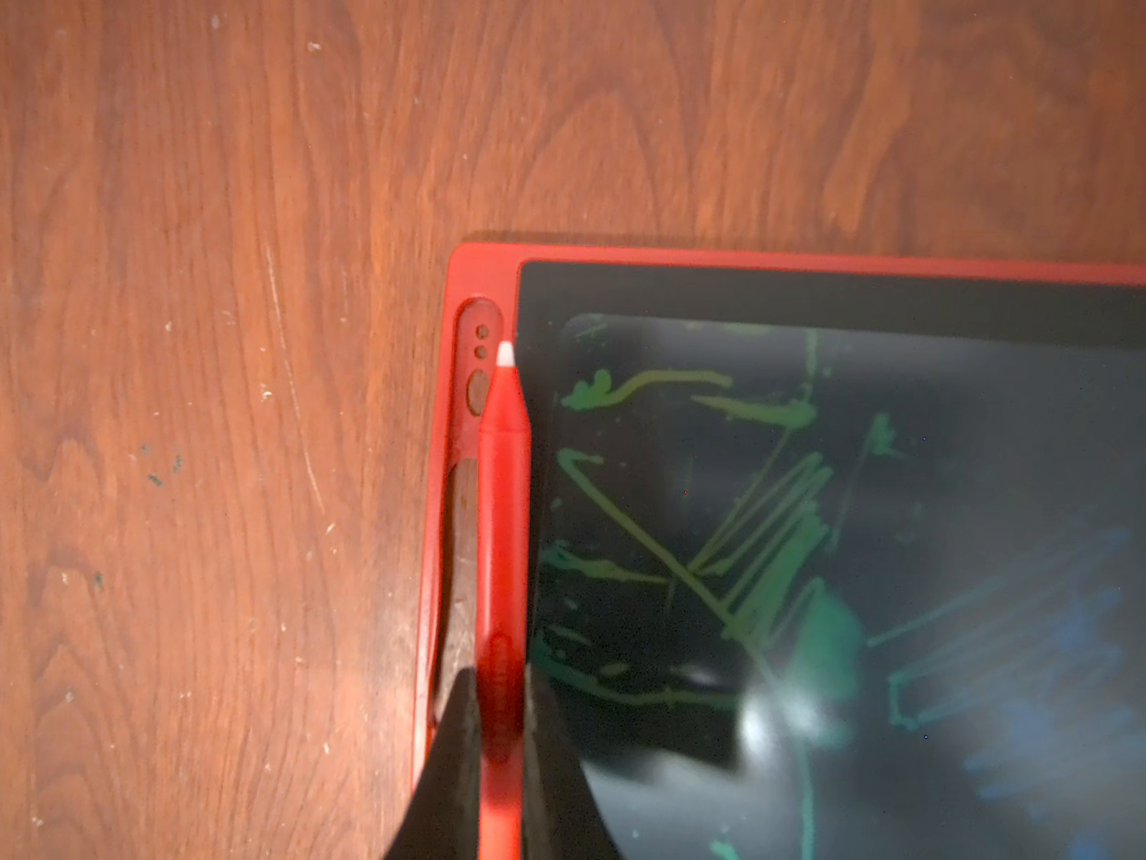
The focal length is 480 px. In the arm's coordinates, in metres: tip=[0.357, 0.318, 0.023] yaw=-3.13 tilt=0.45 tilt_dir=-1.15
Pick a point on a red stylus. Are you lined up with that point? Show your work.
Red stylus: at (501, 521)
Where the gripper would land: (509, 698)
Gap right in the picture ≈ 0.000 m
Gap up in the picture ≈ 0.035 m
Picture right, in the arm's axes = (cos(yaw), sin(yaw)) = (cos(-3.13), sin(-3.13)) = (-1.000, -0.012)
Picture up, in the arm's axes = (-sin(yaw), cos(yaw)) = (0.012, -1.000)
Move = gap right * picture right + gap up * picture up = 0.000 * (-1.000, -0.012) + 0.035 * (0.012, -1.000) = (0.000, -0.035) m
New position = tip + move = (0.357, 0.318) + (0.000, -0.035) = (0.357, 0.283) m
Length of the move = sqrt(0.000^2 + (-0.035)^2) = 0.035 m
Lined up (within 0.02 m)? 0.035 >= 0.02, so no
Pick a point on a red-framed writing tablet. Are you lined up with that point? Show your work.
Red-framed writing tablet: at (918, 559)
Where the gripper would land: (509, 698)
Gap right in the picture ≈ 0.073 m
Gap up in the picture ≈ 0.029 m
Picture right, in the arm's axes = (cos(yaw), sin(yaw)) = (cos(-3.13), sin(-3.13)) = (-1.000, -0.012)
Picture up, in the arm's axes = (-sin(yaw), cos(yaw)) = (0.012, -1.000)
Move = gap right * picture right + gap up * picture up = 0.073 * (-1.000, -0.012) + 0.029 * (0.012, -1.000) = (-0.073, -0.030) m
New position = tip + move = (0.357, 0.318) + (-0.073, -0.030) = (0.284, 0.288) m
Length of the move = sqrt((-0.073)^2 + (-0.030)^2) = 0.079 m
Lined up (within 0.02 m)? 0.079 >= 0.02, so no
